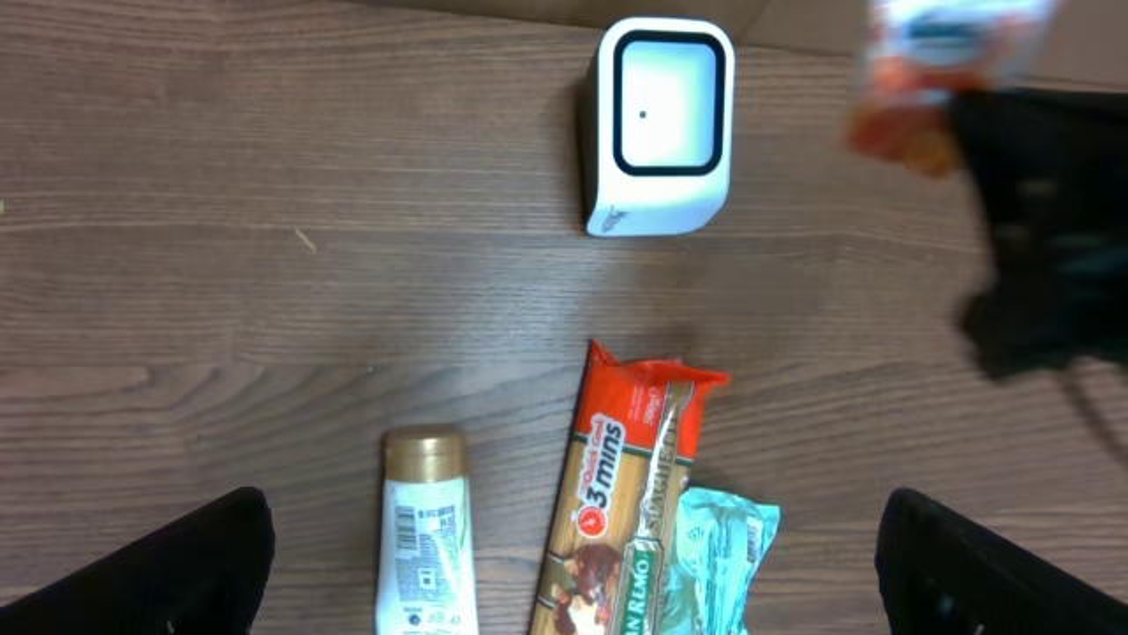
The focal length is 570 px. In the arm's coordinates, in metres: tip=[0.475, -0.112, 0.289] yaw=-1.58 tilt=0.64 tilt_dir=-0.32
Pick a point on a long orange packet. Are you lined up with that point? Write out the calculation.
Long orange packet: pixel (637, 433)
Going straight down, the gripper lands at: (466, 433)
Gap right in the image ≈ 0.103 m
Gap up in the image ≈ 0.003 m
Image right, in the arm's axes = (cos(yaw), sin(yaw)) = (cos(-1.58), sin(-1.58)) = (-0.009, -1.000)
Image up, in the arm's axes = (-sin(yaw), cos(yaw)) = (1.000, -0.009)
Move = gap right · image right + gap up · image up = 0.103 · (-0.009, -1.000) + 0.003 · (1.000, -0.009) = (0.002, -0.103) m
Goal = tip + move = (0.475, -0.112) + (0.002, -0.103) = (0.477, -0.215) m
Length of the move = √(0.002² + (-0.103)²) = 0.103 m
Lined up (within 0.02 m)? 0.103 ≥ 0.02, so no
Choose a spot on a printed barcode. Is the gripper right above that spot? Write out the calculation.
Printed barcode: pixel (406, 512)
Going straight down, the gripper lands at: (466, 433)
Gap right in the image ≈ -0.036 m
Gap up in the image ≈ -0.042 m
Image right, in the arm's axes = (cos(yaw), sin(yaw)) = (cos(-1.58), sin(-1.58)) = (-0.009, -1.000)
Image up, in the arm's axes = (-sin(yaw), cos(yaw)) = (1.000, -0.009)
Move = gap right · image right + gap up · image up = -0.036 · (-0.009, -1.000) + (-0.042) · (1.000, -0.009) = (-0.042, 0.036) m
Goal = tip + move = (0.475, -0.112) + (-0.042, 0.036) = (0.433, -0.076) m
Length of the move = √((-0.042)² + 0.036²) = 0.055 m
Lined up (within 0.02 m)? 0.055 ≥ 0.02, so no
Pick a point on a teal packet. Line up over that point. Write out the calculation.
Teal packet: pixel (727, 526)
Going straight down, the gripper lands at: (466, 433)
Gap right in the image ≈ 0.169 m
Gap up in the image ≈ -0.058 m
Image right, in the arm's axes = (cos(yaw), sin(yaw)) = (cos(-1.58), sin(-1.58)) = (-0.009, -1.000)
Image up, in the arm's axes = (-sin(yaw), cos(yaw)) = (1.000, -0.009)
Move = gap right · image right + gap up · image up = 0.169 · (-0.009, -1.000) + (-0.058) · (1.000, -0.009) = (-0.060, -0.168) m
Goal = tip + move = (0.475, -0.112) + (-0.060, -0.168) = (0.415, -0.280) m
Length of the move = √((-0.060)² + (-0.168)²) = 0.178 m
Lined up to begin with (within 0.02 m)? 0.178 ≥ 0.02, so no
